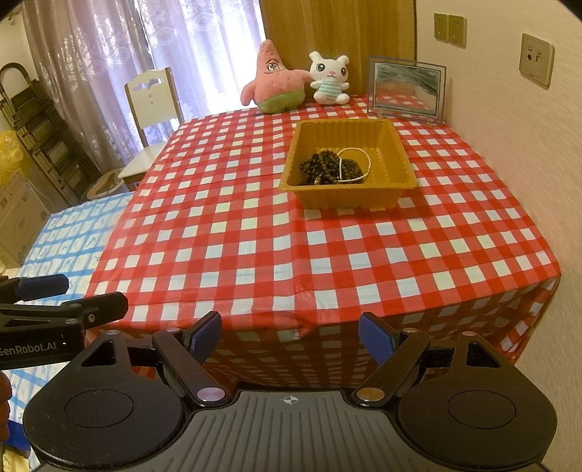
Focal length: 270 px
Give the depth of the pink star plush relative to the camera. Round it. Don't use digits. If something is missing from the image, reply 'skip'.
sixty-nine centimetres
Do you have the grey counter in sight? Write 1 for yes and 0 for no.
0
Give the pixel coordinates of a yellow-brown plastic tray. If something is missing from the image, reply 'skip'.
(395,145)
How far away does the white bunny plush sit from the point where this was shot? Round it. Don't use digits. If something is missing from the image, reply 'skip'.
seventy-one centimetres
